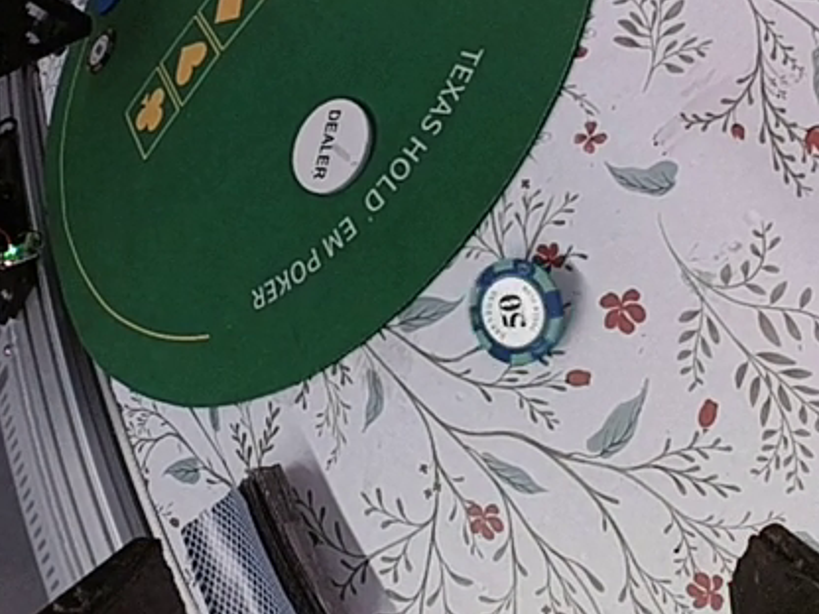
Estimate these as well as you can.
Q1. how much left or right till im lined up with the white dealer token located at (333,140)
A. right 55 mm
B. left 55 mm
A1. B.

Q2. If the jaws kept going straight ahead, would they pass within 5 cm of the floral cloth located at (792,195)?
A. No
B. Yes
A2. A.

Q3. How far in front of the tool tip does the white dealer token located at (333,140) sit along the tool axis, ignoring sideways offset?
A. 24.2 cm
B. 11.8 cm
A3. A.

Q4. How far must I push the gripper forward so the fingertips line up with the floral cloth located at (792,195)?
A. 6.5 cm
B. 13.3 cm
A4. B.

